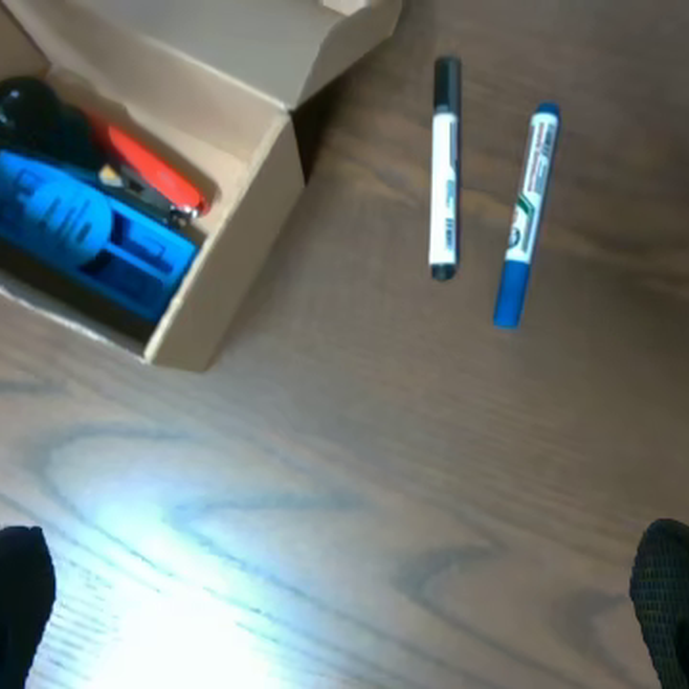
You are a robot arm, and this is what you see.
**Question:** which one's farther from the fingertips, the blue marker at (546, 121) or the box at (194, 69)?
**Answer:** blue marker

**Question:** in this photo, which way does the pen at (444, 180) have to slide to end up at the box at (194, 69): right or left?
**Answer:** left

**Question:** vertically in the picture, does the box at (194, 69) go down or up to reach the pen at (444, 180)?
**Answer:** down

